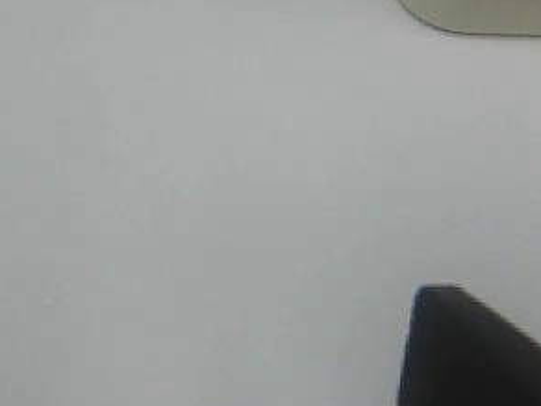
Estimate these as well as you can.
does the point at (536,62) sit closer to the lens than the point at (180,364) does
(Y/N)
N

does the point at (86,269) sit closer to the lens than the point at (503,369) does
(Y/N)
N

does the point at (265,52) sit closer to the lens than the point at (182,290) does
(Y/N)
N

I'd like the distance from the camera to the point at (458,149). Use centimetres. Reply in plain English.
Roughly 39.4cm from the viewpoint.

